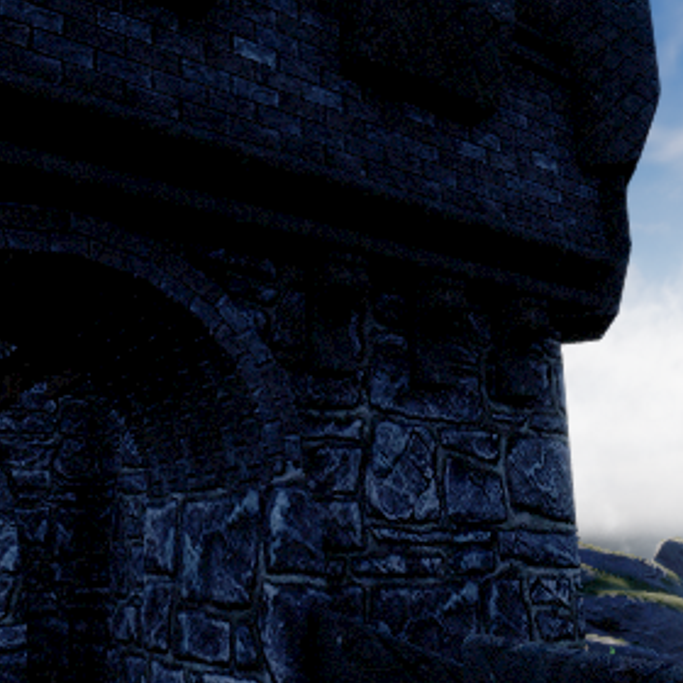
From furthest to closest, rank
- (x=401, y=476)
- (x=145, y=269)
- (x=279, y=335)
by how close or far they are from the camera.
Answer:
(x=401, y=476) > (x=279, y=335) > (x=145, y=269)

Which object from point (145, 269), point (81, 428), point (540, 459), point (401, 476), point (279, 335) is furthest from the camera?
point (81, 428)

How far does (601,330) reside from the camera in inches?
308

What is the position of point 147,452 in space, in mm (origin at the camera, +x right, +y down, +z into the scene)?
(-1736, 1013, 6805)

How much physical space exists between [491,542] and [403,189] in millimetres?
2952

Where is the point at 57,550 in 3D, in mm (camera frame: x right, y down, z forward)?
(-4539, 3356, 11894)

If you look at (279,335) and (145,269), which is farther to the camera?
(279,335)

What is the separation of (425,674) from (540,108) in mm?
5092

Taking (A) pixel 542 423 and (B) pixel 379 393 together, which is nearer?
(B) pixel 379 393

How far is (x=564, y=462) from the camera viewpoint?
7320 mm

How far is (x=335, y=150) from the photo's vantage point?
5776 millimetres

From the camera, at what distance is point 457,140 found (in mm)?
6618

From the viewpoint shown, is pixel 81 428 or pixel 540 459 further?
pixel 81 428

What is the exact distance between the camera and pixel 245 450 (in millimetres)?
5500

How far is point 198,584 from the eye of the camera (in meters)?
5.86

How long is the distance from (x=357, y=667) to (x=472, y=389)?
2.88 m

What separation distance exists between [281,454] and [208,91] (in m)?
2.44

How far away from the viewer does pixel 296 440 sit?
545 cm

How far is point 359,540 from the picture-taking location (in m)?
5.67

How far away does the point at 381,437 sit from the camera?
603 cm

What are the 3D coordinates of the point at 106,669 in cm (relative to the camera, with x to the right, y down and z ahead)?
(-362, 508, 1133)

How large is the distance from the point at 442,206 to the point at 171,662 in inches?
167

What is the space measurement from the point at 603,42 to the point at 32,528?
10.0 metres
